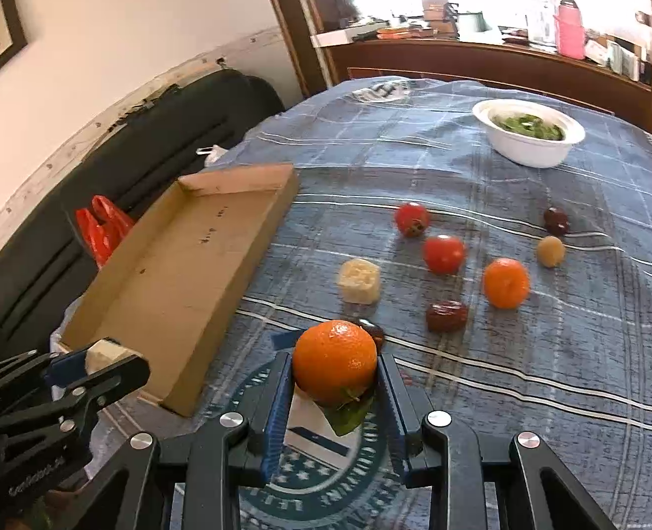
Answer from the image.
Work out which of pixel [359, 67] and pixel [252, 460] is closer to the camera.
pixel [252, 460]
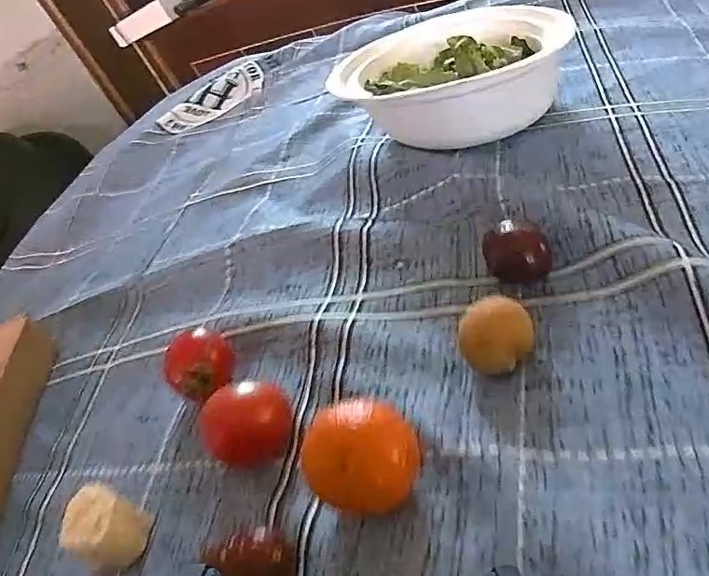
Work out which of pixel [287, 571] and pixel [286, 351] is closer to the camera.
pixel [287, 571]
